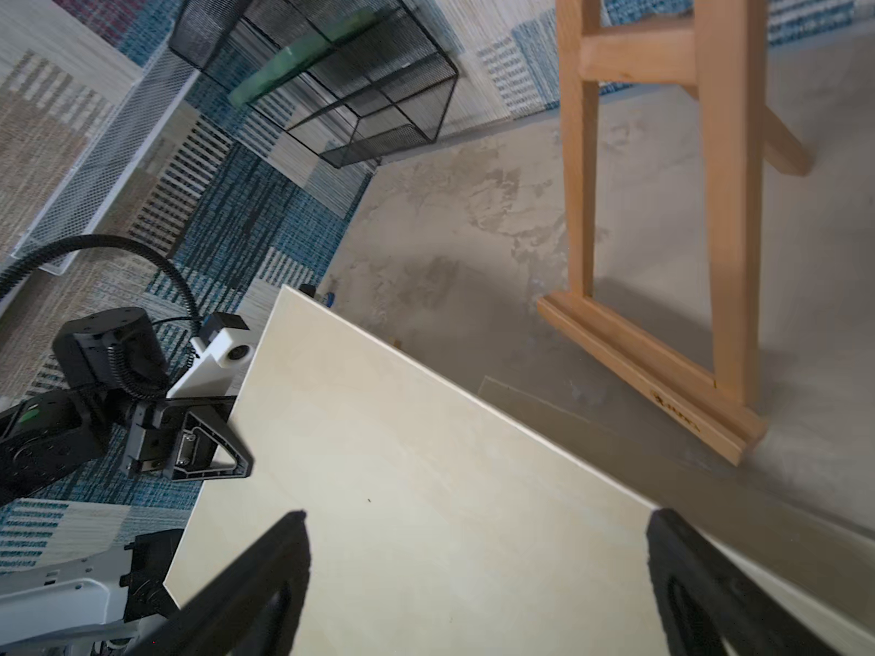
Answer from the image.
distance, fingertips to the easel = 176 millimetres
